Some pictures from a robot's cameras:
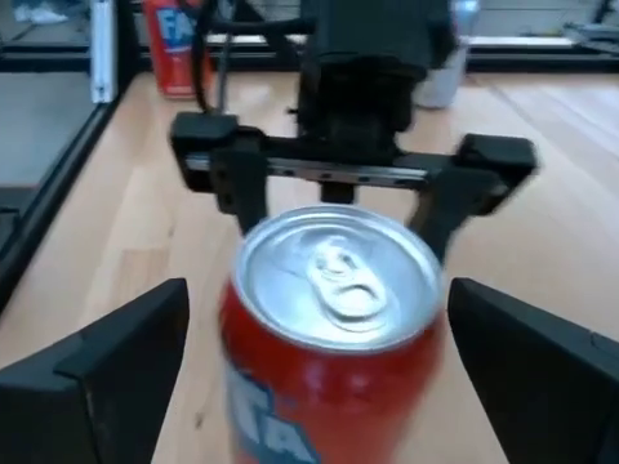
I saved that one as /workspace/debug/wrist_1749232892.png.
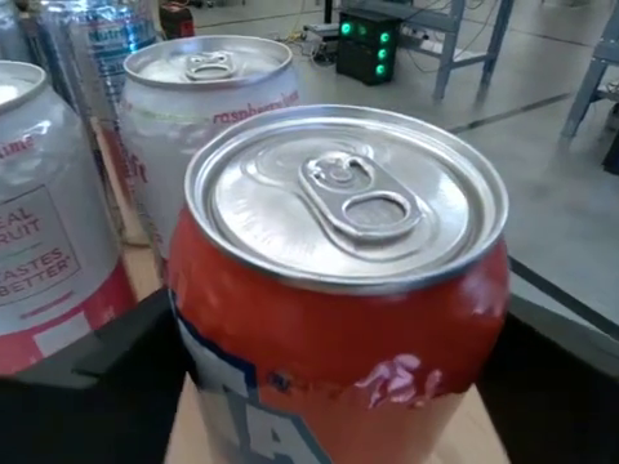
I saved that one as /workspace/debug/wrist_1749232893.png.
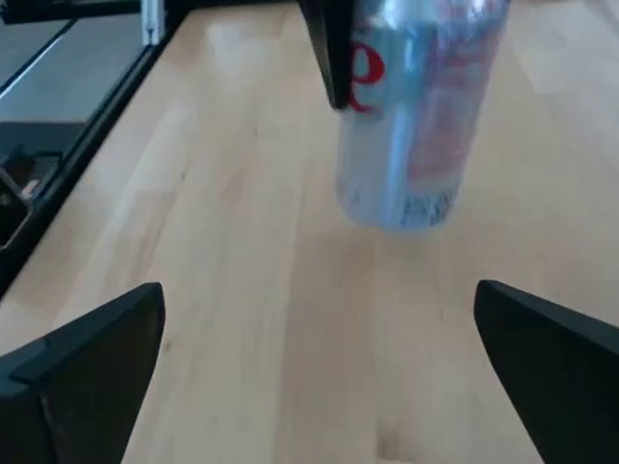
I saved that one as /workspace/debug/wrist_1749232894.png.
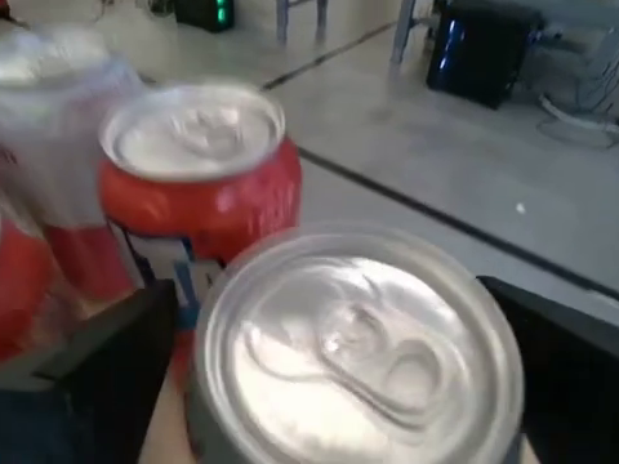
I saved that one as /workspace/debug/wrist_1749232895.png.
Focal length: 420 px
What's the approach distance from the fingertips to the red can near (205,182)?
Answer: 1.6 centimeters.
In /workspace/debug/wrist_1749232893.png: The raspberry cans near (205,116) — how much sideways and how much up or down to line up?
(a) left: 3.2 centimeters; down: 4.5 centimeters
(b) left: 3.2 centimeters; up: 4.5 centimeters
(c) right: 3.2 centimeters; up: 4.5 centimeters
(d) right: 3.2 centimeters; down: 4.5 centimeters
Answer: b
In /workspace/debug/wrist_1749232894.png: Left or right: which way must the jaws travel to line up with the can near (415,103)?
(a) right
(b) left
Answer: a
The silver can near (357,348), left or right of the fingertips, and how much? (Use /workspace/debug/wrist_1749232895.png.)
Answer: Right: 0.4 centimeters.
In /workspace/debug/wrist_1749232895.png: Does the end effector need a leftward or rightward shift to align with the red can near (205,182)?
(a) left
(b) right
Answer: a
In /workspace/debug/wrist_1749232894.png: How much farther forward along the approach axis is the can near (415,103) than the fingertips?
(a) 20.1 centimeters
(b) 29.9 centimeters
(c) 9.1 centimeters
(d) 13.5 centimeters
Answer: c
